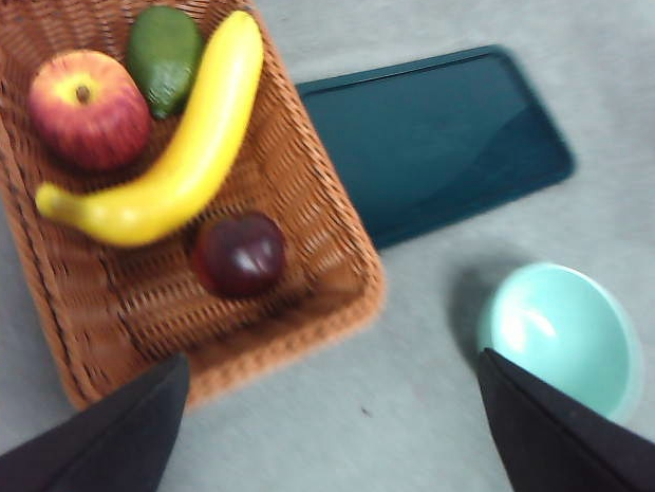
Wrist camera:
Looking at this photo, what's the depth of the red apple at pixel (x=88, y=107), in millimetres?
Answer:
293 millimetres
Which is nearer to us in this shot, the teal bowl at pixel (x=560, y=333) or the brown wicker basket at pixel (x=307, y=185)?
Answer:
The brown wicker basket
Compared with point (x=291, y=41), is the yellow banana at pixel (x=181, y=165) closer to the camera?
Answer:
Yep
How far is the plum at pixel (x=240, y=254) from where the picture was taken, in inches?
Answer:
11.3 inches
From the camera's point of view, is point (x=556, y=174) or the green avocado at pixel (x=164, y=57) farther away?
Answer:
Point (x=556, y=174)
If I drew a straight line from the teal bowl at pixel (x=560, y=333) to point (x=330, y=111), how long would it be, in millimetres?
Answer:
279 millimetres
